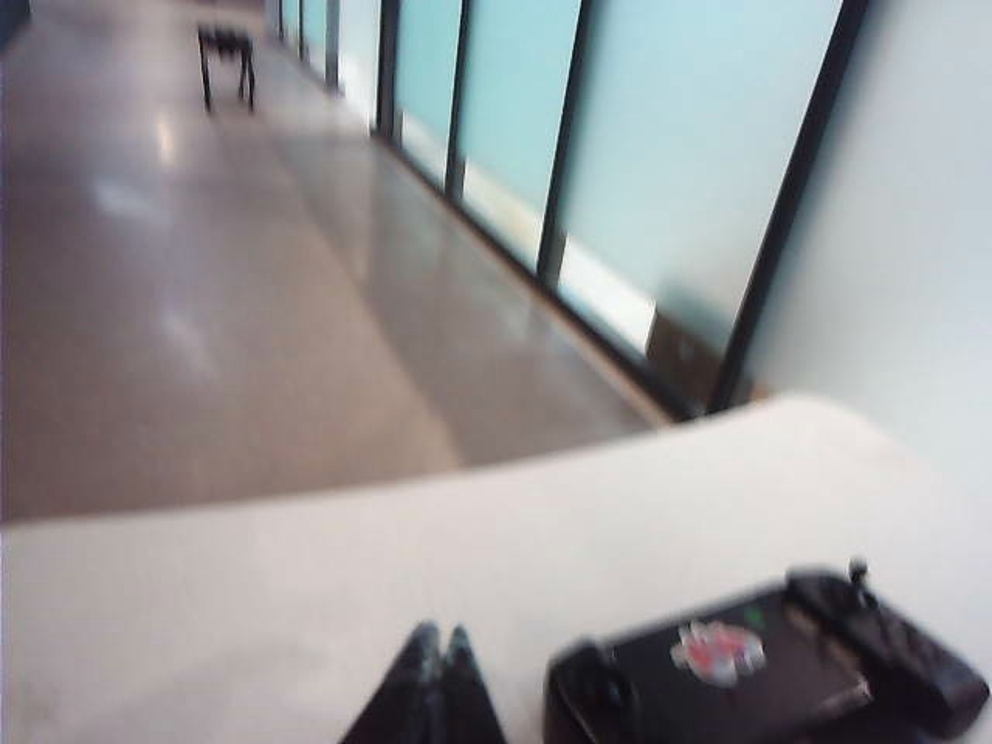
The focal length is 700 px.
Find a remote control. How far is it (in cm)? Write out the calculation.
Position in the image: (760, 676)
Endpoints: (564, 652), (952, 652)
Apparent span = 952 - 564 = 388 px
Actual span ~ 20.1 cm
Distance = focal length * actual span / apparent span = 700 * 20.1 / 388 = 36.3 cm
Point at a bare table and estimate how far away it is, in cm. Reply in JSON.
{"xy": [310, 591], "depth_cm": 40.2}
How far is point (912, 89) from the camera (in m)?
1.322
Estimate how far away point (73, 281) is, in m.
2.172
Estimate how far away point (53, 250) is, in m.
2.329
